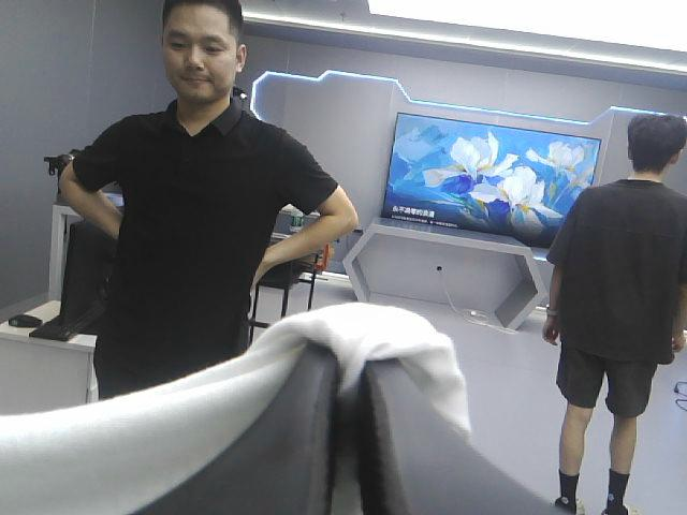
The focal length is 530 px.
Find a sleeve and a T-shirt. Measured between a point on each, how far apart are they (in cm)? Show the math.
Sleeve: at (304, 185), depth ≈ 128.0 cm
T-shirt: at (618, 247), depth ≈ 207.8 cm
Gap in the image plane ≈ 117.9 cm
Depth gap = 207.8 - 128.0 = 79.8 cm
Distance = √(gap in the image plane² + depth gap²) = √(117.9² + 79.8²) = 142.4 cm
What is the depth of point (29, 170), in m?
3.560
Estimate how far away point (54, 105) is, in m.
3.711
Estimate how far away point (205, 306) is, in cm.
126.4
